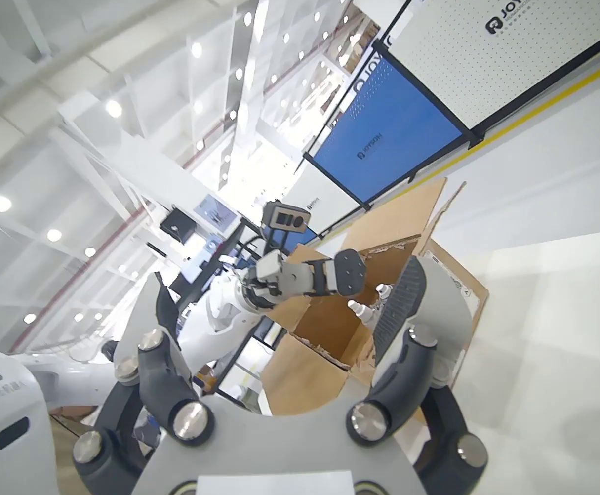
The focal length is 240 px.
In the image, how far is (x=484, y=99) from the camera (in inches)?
69.49

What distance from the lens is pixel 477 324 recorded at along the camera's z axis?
37.4 cm

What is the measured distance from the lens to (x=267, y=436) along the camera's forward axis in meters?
0.054

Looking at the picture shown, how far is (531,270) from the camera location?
1.152 ft

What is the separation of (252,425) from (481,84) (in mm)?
2461

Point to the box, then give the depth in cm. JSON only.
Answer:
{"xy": [327, 333], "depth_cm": 60.0}

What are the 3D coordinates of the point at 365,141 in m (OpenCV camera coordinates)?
(0.691, -1.104, 2.573)

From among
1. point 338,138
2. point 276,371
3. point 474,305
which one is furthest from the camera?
point 338,138

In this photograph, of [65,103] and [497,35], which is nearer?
[497,35]

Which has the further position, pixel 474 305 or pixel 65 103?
pixel 65 103

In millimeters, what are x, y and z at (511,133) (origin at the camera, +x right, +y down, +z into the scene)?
(1474, -787, 1621)

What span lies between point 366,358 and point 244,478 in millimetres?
295

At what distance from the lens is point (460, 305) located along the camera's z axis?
0.259 ft

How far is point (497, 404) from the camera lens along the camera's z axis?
0.285 m

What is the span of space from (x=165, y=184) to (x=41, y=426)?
3.870 m

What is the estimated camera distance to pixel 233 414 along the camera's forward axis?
5.8 centimetres

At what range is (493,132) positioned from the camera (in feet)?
6.071

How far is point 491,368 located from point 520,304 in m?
0.101
